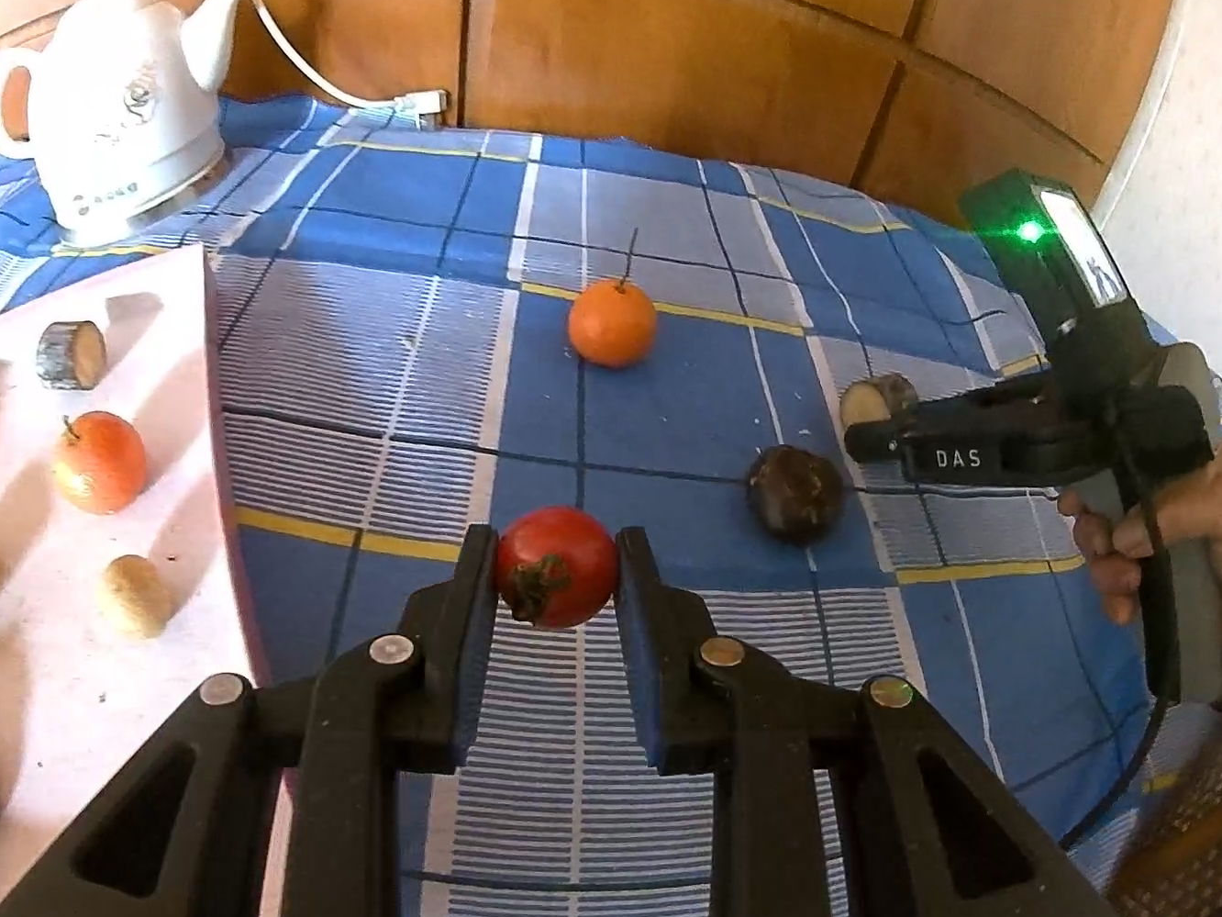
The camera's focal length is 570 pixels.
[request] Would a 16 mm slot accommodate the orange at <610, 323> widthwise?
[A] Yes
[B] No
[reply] B
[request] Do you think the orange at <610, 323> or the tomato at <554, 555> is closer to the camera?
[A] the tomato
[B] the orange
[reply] A
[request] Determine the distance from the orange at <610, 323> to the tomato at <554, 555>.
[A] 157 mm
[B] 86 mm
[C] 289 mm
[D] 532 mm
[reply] A
